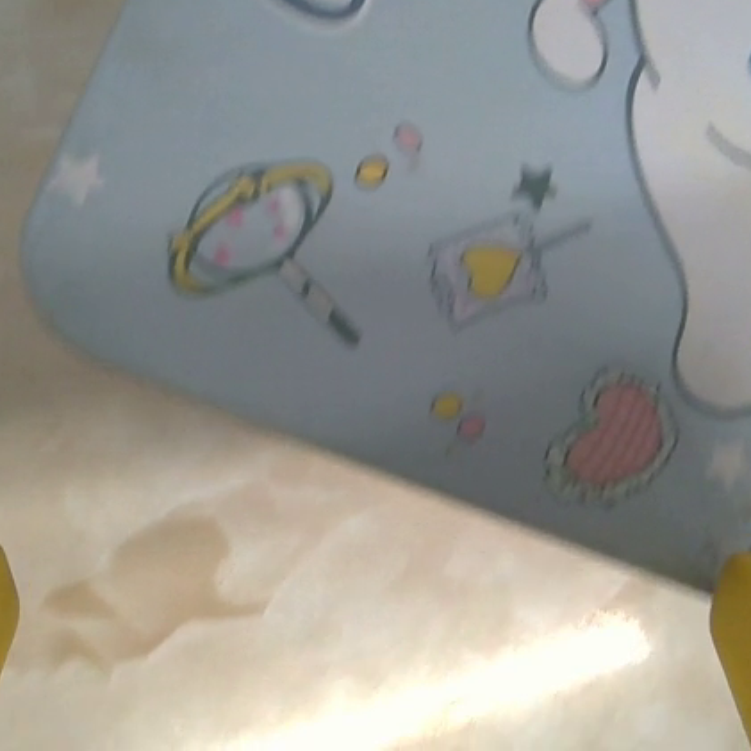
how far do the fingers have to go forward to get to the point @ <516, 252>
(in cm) About 1.5 centimeters along the axis.
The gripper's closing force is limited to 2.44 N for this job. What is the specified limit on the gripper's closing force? 2.44 N
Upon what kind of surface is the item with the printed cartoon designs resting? A beige marbled surface
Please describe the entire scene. A pale blue item printed with a white cartoon character, a lollipop design, stars and hearts lies on a cream and beige marbled surface. A bright reflection of light crosses the surface near the bottom of the view. Yellow gripper tips are partly visible at the left and right edges.
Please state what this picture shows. The picture shows part of a pale blue item with rounded corners and cartoon designs, resting on a glossy, beige, marble-patterned surface.
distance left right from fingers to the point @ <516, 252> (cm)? It comes to 1.9 centimeters to the right.
